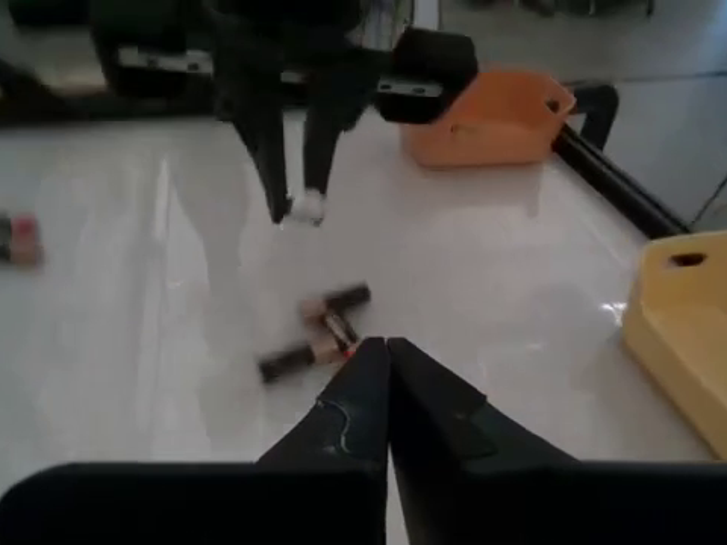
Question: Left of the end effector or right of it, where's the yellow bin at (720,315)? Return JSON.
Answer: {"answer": "right"}

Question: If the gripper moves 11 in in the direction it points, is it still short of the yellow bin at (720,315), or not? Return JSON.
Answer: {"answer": false}

